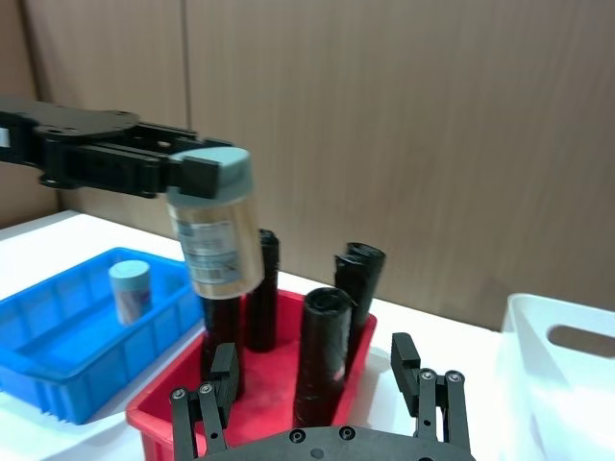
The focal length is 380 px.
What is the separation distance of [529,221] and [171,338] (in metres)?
0.50

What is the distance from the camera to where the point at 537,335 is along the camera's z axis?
45.3 cm

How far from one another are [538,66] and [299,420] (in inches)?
18.88

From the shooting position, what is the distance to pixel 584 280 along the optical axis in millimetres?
498

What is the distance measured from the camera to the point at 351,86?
0.55 m

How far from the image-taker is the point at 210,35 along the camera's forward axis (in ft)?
2.01

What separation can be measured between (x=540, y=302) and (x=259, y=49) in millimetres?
527

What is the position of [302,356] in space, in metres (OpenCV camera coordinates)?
(-0.003, 0.113, 0.337)

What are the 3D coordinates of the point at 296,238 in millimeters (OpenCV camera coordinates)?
(-17, 14, 672)

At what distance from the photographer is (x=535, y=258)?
515 millimetres

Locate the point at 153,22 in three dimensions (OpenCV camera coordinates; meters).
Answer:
(-0.264, -0.361, 0.649)

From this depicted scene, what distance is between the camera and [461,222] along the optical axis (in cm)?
54.2

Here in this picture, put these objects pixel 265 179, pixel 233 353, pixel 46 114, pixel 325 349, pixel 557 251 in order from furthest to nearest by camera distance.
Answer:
pixel 265 179, pixel 557 251, pixel 325 349, pixel 46 114, pixel 233 353

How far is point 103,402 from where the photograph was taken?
397 millimetres

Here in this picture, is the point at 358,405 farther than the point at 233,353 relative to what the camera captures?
Yes

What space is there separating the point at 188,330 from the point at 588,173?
0.55 m

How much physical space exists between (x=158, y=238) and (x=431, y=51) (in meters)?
0.62

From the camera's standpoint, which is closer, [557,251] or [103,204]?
[557,251]

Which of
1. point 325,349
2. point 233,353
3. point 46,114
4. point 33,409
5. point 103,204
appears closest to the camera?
point 233,353

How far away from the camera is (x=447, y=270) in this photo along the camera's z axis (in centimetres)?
57.4

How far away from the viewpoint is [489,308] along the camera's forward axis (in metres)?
0.57

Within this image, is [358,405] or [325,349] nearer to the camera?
[325,349]

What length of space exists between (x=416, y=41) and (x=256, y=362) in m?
0.46
